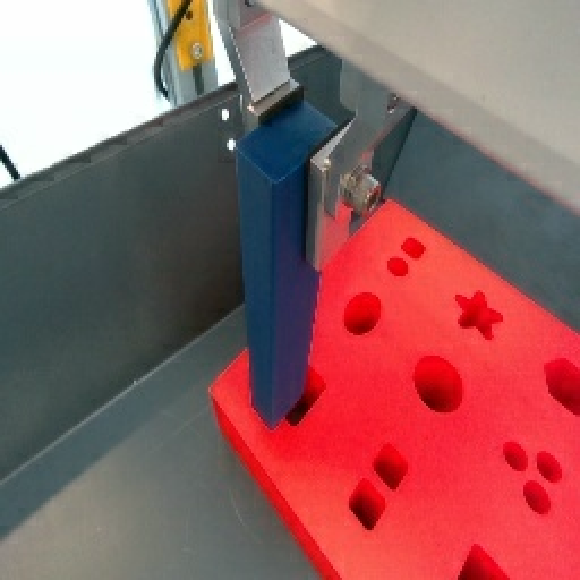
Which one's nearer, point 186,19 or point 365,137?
Point 365,137
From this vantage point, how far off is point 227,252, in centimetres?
32.8cm
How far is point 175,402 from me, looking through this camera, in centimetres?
30.4cm
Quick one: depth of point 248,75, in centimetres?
11.8cm
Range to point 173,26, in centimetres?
27.8cm
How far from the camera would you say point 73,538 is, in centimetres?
25.3cm
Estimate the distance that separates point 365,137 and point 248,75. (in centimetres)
4.4cm
